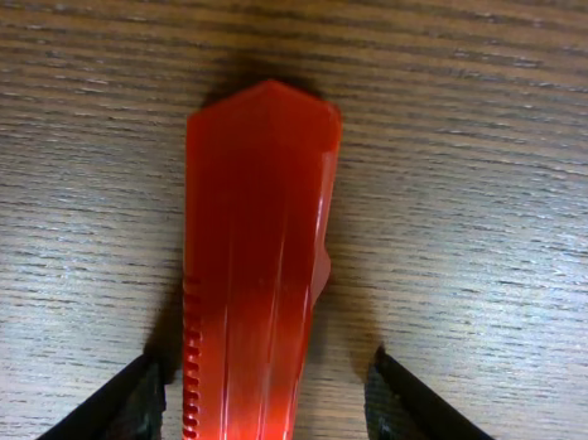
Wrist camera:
- What's the camera's distance to the orange-red cutter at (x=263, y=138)?
- 6.1 cm
